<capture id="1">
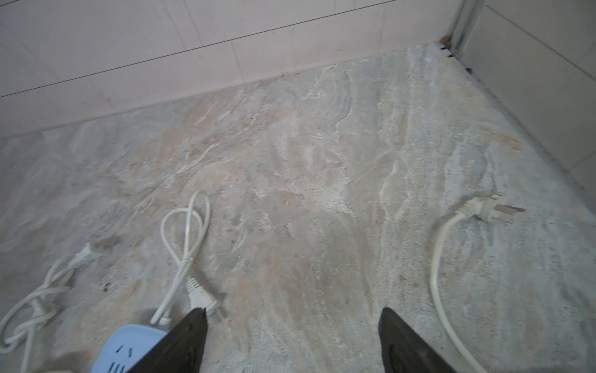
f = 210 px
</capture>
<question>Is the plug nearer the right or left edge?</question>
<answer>left</answer>
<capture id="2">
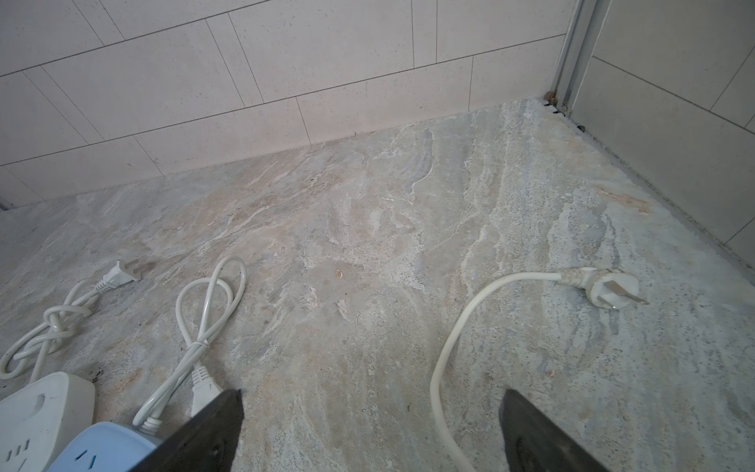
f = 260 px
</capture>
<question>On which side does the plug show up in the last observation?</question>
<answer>right</answer>
